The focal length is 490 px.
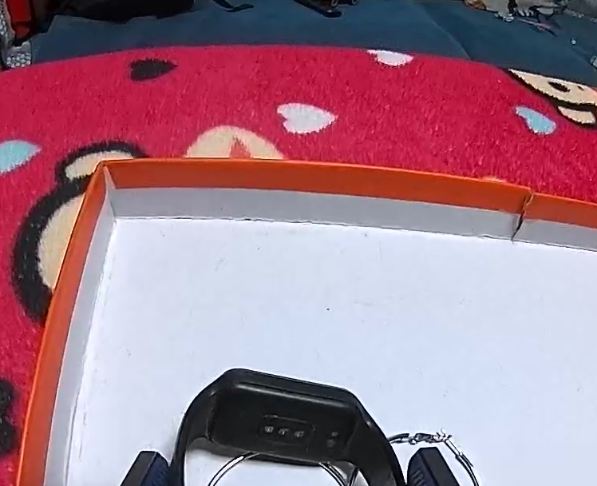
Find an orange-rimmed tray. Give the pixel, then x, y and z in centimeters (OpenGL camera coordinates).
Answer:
[303,177], at (0.2, 2.6, -19.5)

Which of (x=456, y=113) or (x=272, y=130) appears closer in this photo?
(x=272, y=130)

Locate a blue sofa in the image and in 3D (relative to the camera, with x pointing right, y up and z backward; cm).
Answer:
(389, 13), at (25.3, 65.5, -126.3)

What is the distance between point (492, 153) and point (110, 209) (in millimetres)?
208

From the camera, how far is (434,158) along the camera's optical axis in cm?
25.7

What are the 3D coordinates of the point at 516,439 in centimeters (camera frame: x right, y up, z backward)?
(8.0, -6.8, -15.5)

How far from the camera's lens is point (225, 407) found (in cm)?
12.8

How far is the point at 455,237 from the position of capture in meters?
0.21

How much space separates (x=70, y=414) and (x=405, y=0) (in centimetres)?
151.7

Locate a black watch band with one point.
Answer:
[286, 426]

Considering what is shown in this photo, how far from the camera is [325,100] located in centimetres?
28.4

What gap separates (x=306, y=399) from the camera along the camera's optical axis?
12.8 centimetres

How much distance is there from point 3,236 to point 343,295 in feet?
0.51

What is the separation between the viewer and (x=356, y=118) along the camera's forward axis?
10.79 inches

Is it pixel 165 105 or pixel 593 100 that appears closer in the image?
pixel 165 105

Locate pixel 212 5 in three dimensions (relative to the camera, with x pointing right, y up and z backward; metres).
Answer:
(-0.217, 0.636, -1.178)

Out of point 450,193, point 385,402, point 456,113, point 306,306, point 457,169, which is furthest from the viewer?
point 456,113

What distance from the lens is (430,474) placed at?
9.8 centimetres

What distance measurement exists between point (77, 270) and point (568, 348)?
19.6 centimetres

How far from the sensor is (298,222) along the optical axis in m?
0.21
